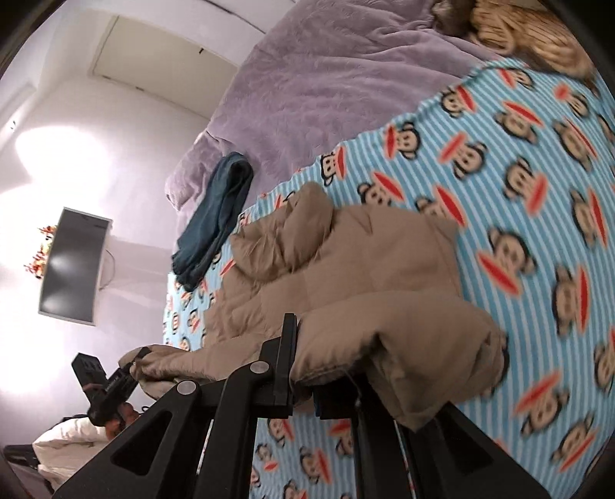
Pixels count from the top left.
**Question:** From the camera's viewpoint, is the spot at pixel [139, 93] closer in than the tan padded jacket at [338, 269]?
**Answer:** No

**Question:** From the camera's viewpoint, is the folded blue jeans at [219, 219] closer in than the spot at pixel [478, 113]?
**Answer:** No

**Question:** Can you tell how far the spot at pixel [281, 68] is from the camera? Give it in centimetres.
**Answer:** 60.7 centimetres, roughly.

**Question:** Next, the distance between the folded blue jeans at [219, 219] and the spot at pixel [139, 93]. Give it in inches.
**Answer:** My estimate is 90.4 inches.

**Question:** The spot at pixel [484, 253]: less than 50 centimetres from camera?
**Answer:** Yes

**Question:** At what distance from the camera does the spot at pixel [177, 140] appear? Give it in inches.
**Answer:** I'd say 74.4 inches.

